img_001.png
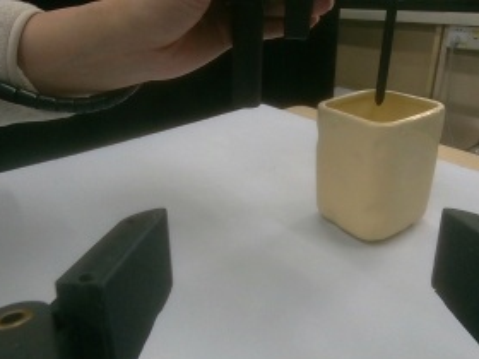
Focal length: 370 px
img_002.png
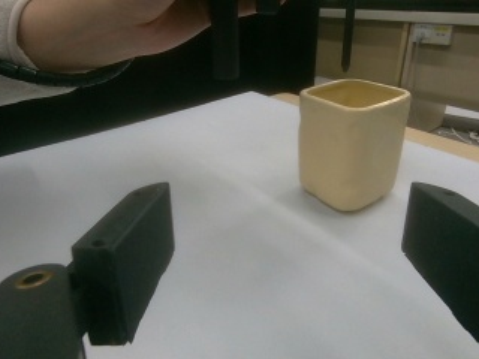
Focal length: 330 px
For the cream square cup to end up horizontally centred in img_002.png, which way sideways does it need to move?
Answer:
left
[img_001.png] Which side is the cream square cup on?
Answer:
right
